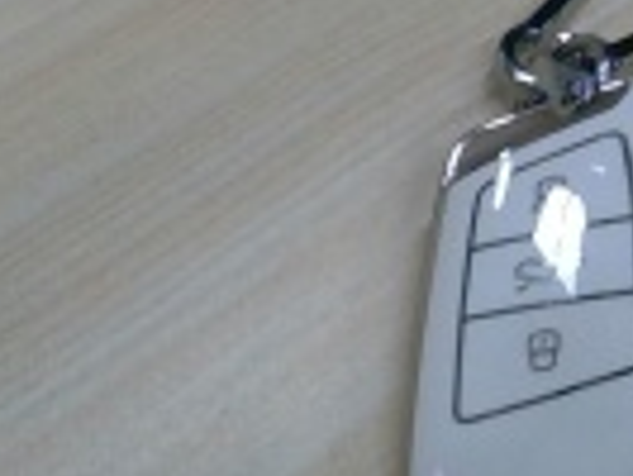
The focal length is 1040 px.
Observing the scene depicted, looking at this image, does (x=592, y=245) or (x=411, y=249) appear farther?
(x=411, y=249)

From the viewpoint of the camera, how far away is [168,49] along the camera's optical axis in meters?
0.174

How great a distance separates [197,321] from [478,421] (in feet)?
0.141

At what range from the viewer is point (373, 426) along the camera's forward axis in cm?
14.2

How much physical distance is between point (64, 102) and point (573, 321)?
0.087 m

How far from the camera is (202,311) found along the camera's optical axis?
0.148 m

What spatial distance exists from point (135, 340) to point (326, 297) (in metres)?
0.028

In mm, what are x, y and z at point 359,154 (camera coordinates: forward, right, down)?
(166, 6, -13)

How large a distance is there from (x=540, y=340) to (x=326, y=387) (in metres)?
0.031

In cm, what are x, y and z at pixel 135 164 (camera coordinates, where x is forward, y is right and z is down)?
(16.0, -2.9, -1.1)

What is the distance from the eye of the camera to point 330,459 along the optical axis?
0.138m

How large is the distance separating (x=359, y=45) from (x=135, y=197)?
0.049m

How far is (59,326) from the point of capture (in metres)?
0.144

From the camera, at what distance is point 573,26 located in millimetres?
187

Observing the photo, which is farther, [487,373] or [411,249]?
[411,249]

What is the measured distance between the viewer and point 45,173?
0.518 feet

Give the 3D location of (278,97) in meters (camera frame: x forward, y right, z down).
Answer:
(0.171, -0.007, -0.023)

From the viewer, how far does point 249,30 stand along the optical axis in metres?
0.178

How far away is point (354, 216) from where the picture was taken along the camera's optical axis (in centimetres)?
16.0
